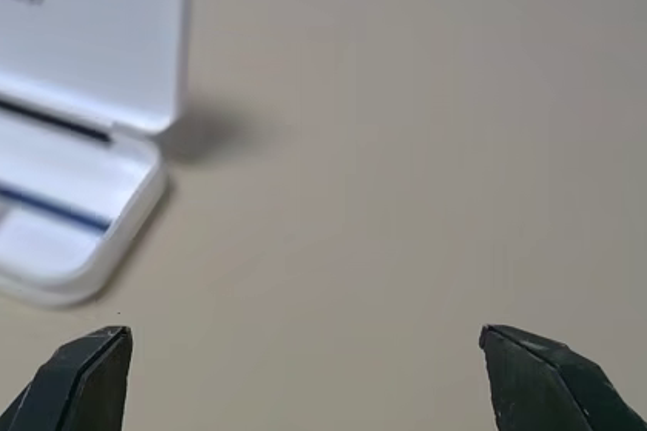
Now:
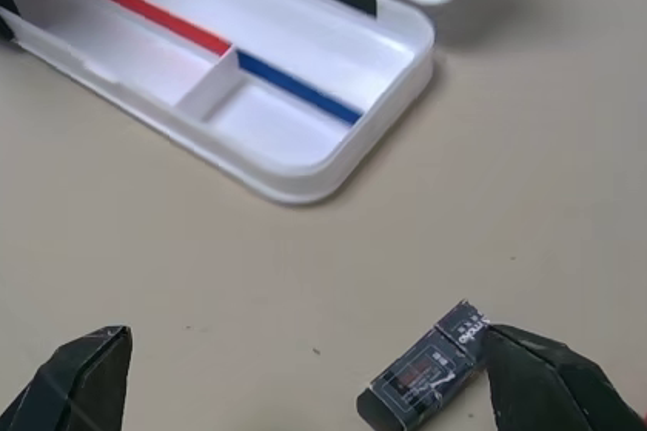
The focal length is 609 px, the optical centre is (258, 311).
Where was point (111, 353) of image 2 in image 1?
on the gripper
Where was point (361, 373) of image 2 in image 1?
out of view
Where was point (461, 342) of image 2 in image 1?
out of view
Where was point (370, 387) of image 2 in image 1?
out of view
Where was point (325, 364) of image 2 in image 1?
out of view
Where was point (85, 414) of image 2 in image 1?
on the gripper
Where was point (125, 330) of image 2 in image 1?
on the gripper
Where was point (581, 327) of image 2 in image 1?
out of view
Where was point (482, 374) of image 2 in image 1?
out of view
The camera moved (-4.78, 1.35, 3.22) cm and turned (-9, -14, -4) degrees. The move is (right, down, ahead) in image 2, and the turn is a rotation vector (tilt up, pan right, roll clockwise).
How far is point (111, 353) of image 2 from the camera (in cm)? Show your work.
Same point in image 1: it moves with the camera, so can't triangulate
Estimated depth ≈ 10.8 cm
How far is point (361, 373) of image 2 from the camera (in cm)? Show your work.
Same point in image 1: out of view, so can't triangulate
Estimated depth ≈ 18.3 cm
